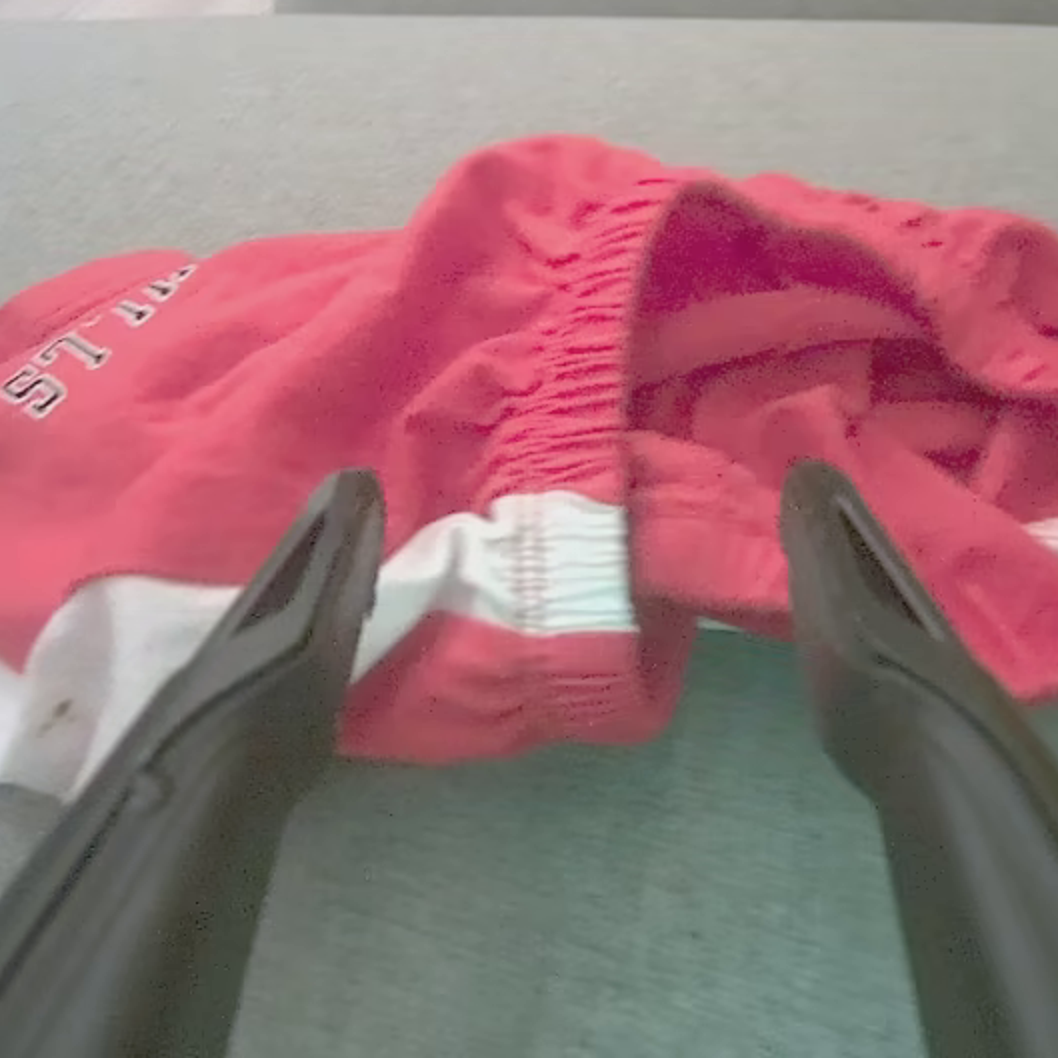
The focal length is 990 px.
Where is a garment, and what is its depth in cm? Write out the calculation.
Location: (631, 331)
Endpoints: (481, 153), (528, 747)
Apparent span = sqrt((528 - 481)^2 + (747 - 153)^2) = 596 px
Real span ≈ 10.6 cm
Distance from the camera = focal length * real span / apparent span = 990 * 10.6 / 596 = 17.6 cm
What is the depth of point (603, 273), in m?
0.168
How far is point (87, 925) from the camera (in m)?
0.060
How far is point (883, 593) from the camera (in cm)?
9.0
